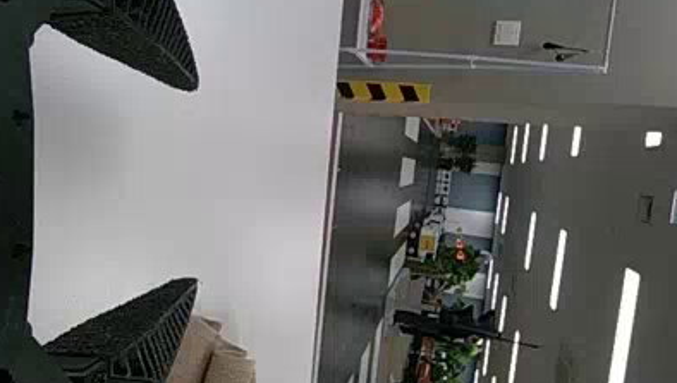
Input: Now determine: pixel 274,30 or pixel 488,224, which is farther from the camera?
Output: Pixel 488,224.
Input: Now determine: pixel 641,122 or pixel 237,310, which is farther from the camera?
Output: Pixel 641,122.
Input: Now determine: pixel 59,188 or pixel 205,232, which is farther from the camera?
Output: Pixel 205,232.
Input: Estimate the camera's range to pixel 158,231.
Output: ~0.277 metres.
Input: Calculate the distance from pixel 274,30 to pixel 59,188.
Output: ~0.271 metres.
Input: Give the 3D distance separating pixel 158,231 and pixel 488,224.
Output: ~13.810 metres.
